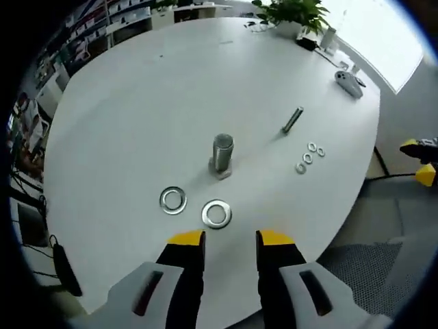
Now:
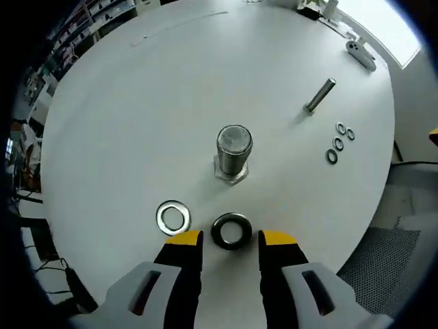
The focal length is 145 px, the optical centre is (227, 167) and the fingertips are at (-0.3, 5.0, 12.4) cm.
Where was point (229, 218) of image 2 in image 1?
[215, 204]
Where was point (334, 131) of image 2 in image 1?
[305, 149]
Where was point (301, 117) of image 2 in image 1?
[278, 136]
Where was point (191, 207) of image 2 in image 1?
[188, 193]
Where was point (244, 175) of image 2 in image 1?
[229, 172]
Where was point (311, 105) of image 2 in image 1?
[287, 128]
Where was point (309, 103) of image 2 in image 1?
[285, 125]
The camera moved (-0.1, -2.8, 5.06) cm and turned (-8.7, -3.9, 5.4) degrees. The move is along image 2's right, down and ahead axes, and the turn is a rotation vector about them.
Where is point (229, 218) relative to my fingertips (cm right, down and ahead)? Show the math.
Match in image 1: (215, 204)
Lens distortion: small
Without the rotation = (215, 204) rotated by (8.7, 3.9, -5.4) degrees = (227, 182)
Parallax in y = 182 - 218 = -36 px
Pixels from centre = 182 - 167 = 15 px
Depth = (focal length * move down - pixels from centre * move ahead) / parallax = (145 * (-2.8) - 15 * 5.06) / (-36) = (-406 - 75.9) / (-36) = -481.9 / (-36) = 13.4 cm
Right of the camera ≈ 0.1 cm
Down from the camera ≈ 5.0 cm
From the fingertips = (right, down, depth) - fingertips = (0.1, 5.0, 13.4) - (-0.3, 5.0, 12.4) = (0.4, 0.0, 1.0) cm
Between the fingers? maybe
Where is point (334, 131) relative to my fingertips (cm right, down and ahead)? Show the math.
Match in image 1: (305, 149)
Lens distortion: too large to triangulate
Estimated depth ≈ 15.1 cm
Right of the camera ≈ 14.2 cm
Down from the camera ≈ -4.7 cm
From the fingertips = (right, down, depth) - fingertips = (14.2, -4.7, 15.1) - (-0.3, 5.0, 12.4) = (14.5, -9.7, 2.7) cm
Between the fingers? no
